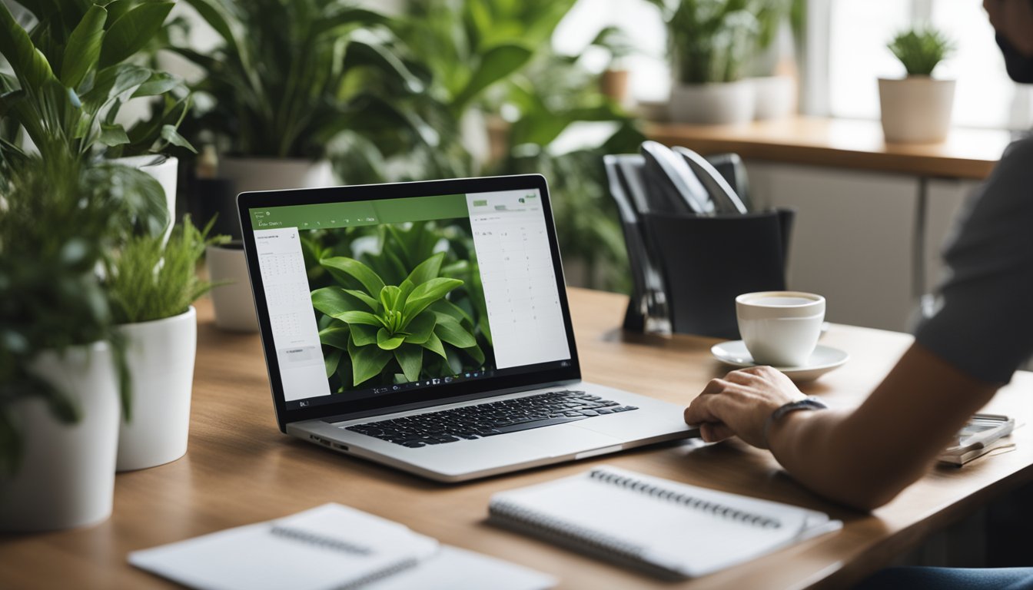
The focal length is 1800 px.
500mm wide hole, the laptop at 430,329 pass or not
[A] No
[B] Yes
[B] Yes
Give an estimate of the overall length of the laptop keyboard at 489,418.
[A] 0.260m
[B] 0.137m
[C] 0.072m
[A] 0.260m
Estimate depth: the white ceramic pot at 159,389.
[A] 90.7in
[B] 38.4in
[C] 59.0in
[C] 59.0in
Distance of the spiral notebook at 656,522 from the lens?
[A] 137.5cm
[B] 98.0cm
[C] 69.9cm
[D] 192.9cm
[A] 137.5cm
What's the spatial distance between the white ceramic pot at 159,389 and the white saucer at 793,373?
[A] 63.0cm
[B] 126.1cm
[A] 63.0cm
